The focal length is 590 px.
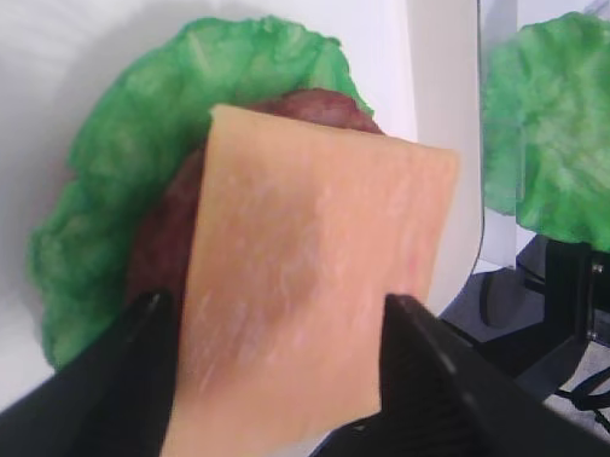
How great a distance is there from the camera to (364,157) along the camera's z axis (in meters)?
0.138

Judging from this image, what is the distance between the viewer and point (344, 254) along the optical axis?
0.471 ft

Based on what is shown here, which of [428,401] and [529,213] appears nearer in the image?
[428,401]

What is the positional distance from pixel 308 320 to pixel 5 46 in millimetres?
92

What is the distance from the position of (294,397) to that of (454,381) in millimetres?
69

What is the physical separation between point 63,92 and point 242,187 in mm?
52

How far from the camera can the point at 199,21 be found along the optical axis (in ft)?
0.429

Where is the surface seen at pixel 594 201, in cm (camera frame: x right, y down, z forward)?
(13.5, -1.3, 28.6)

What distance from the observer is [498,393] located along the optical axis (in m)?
0.084

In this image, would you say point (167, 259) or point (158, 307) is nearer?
point (158, 307)

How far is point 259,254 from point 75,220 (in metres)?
0.041

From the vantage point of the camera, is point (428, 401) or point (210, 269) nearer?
point (428, 401)

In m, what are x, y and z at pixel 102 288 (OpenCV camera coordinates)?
(-0.047, 0.014, 0.137)

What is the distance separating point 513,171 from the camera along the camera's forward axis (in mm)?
284

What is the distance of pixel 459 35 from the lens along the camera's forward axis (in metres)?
0.215

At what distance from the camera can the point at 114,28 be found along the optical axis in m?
0.139

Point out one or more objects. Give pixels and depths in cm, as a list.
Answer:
- cheese [312,279]: 13.9 cm

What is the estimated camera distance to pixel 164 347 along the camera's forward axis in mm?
109
